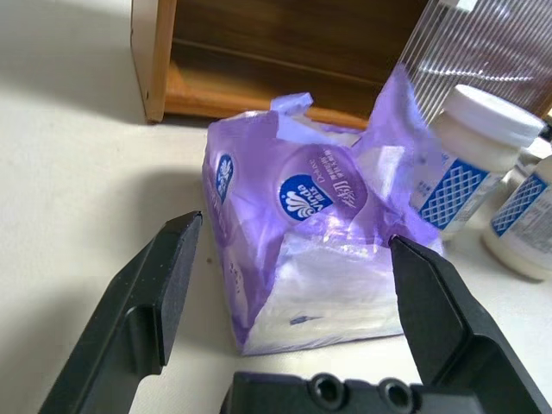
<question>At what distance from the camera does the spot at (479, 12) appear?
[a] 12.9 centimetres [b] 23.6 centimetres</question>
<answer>b</answer>
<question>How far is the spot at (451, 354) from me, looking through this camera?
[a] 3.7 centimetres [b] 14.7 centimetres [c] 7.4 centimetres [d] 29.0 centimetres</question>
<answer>c</answer>
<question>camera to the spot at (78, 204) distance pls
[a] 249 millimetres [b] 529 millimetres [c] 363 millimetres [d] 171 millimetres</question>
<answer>d</answer>
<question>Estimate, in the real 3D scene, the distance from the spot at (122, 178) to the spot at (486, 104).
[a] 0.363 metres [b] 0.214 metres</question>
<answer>b</answer>
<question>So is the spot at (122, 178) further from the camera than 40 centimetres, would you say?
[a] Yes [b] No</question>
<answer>b</answer>
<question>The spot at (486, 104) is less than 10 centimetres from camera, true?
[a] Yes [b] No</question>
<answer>b</answer>
